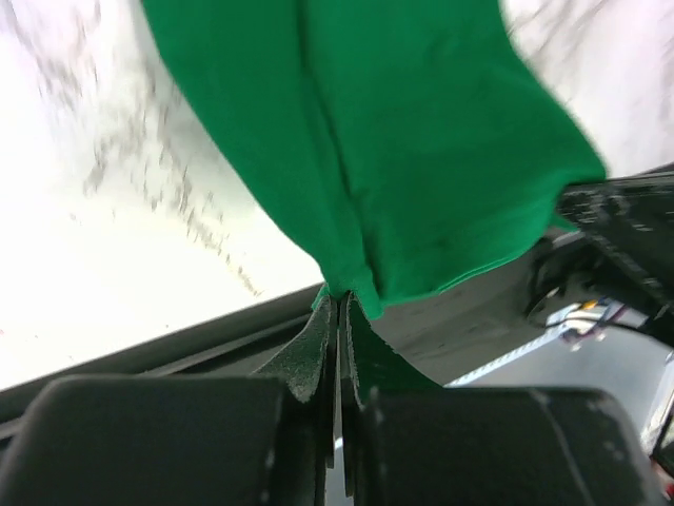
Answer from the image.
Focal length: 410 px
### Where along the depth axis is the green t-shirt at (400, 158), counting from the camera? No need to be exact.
21 cm.

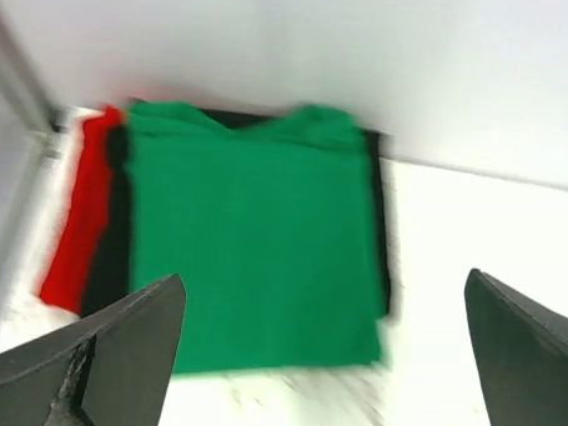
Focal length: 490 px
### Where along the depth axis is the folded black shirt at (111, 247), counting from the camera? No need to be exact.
40 cm.

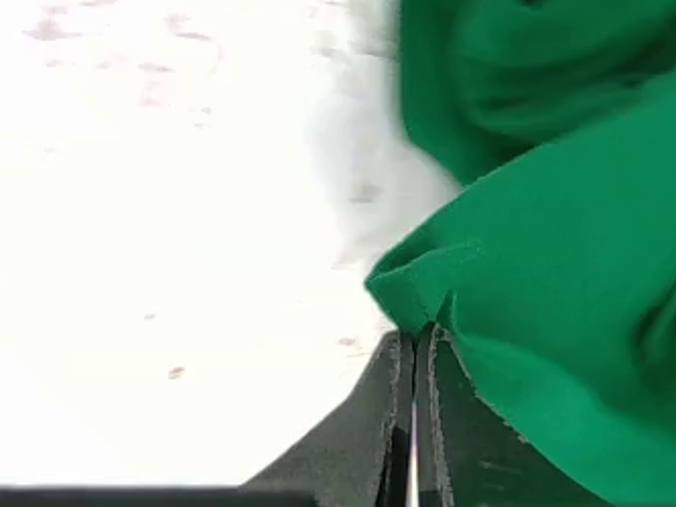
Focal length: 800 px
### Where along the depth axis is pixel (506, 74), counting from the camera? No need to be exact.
29 cm.

